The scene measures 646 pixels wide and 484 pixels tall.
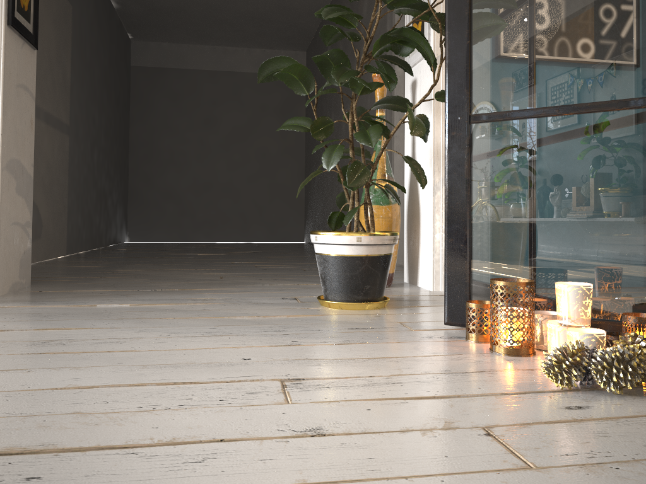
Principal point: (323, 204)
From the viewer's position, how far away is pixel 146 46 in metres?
8.36

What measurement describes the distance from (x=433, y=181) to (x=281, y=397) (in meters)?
1.85

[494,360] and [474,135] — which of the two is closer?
[494,360]

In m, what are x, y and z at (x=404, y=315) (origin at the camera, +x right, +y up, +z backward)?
(0.29, -0.40, -2.02)

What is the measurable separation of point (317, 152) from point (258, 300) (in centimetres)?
538

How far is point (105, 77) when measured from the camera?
21.4 feet

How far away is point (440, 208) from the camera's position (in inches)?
108

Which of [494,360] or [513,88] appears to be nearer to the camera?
[494,360]

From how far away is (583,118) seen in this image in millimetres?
1562

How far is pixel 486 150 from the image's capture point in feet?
5.63

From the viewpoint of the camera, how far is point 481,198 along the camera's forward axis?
67.6 inches

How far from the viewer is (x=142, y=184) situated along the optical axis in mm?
8291

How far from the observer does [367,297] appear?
2.14 m

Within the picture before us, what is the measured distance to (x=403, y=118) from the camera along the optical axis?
2144 mm

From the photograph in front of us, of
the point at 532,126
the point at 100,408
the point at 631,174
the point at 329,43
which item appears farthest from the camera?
the point at 329,43

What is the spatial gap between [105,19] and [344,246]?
5602 mm

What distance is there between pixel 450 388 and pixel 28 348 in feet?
3.50

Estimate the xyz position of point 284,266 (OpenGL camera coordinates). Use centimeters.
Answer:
(-29, -46, -411)

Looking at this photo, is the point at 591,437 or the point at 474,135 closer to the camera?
the point at 591,437

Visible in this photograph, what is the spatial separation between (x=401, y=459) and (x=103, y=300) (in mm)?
1777

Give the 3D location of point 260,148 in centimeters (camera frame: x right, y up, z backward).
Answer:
(-96, 86, -862)

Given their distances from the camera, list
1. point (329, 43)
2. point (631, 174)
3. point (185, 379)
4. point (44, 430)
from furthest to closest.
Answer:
1. point (329, 43)
2. point (631, 174)
3. point (185, 379)
4. point (44, 430)

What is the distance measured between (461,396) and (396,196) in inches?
52.2
